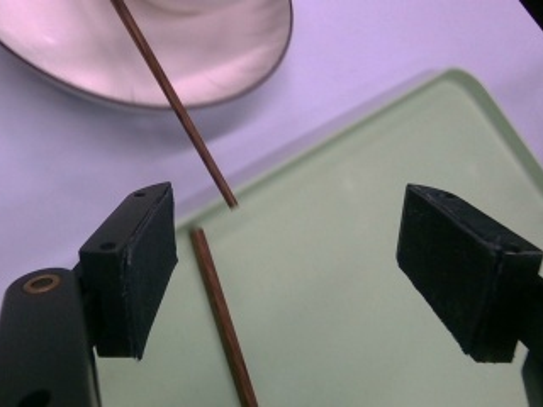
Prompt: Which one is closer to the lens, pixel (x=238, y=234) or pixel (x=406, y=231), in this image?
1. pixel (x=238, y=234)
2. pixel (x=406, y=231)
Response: 2

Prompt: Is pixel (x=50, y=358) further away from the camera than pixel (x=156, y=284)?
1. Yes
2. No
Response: 2

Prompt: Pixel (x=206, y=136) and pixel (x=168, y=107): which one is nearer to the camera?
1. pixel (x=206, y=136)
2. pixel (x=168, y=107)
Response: 2

